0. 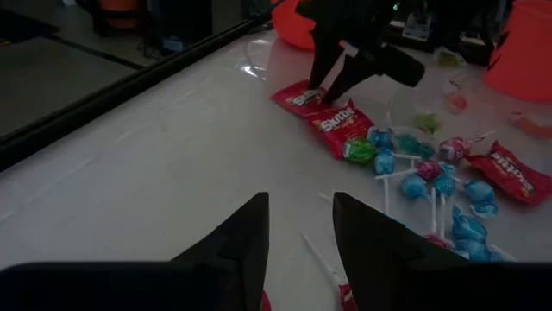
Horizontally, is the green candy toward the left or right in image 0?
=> Right.
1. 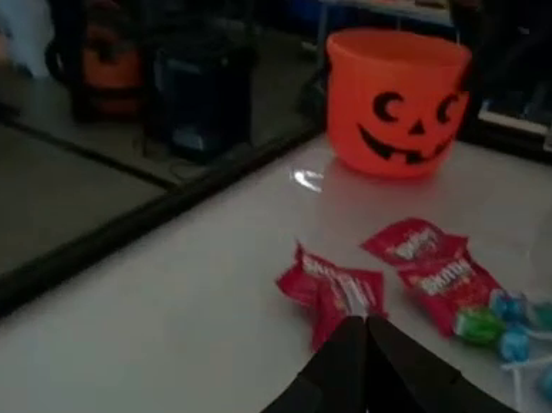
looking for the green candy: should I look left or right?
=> Right.
